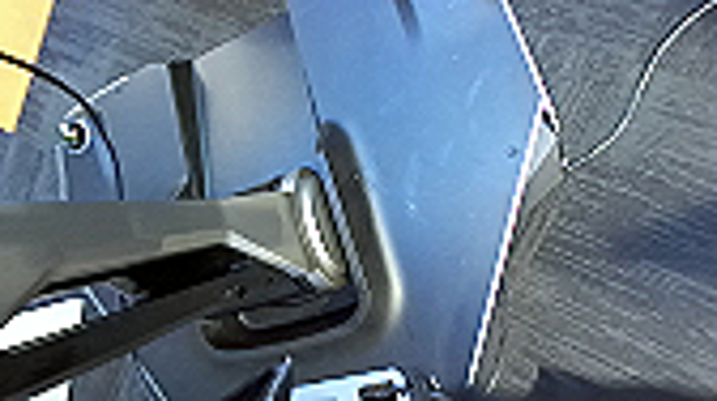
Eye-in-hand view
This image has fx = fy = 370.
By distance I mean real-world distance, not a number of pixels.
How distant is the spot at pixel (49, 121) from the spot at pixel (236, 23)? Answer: 57.4 centimeters
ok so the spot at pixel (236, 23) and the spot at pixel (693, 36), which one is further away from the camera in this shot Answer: The spot at pixel (236, 23)
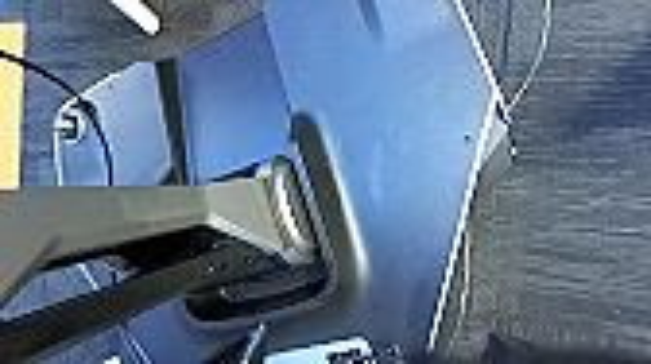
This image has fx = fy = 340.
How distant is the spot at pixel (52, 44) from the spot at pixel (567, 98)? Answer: 115.9 centimeters
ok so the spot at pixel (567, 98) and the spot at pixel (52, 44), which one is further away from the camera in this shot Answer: The spot at pixel (52, 44)
